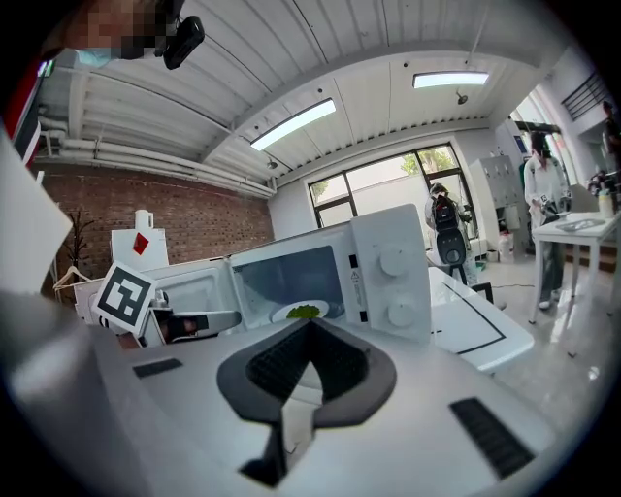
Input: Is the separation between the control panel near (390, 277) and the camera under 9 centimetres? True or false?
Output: False.
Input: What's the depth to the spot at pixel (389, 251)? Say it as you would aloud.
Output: Seventeen centimetres.
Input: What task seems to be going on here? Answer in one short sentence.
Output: A gripper seems to be handling a plate with something green on it at a microwave.
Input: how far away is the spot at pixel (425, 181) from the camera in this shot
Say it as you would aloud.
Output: Two hundred thirty-three centimetres.
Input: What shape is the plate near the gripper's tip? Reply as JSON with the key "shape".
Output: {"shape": "round"}
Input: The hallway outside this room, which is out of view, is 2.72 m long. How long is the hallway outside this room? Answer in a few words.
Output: 2.72 m long
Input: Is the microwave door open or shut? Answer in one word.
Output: Open
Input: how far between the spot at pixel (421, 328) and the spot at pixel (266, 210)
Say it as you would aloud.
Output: Three hundred seventy-seven centimetres.
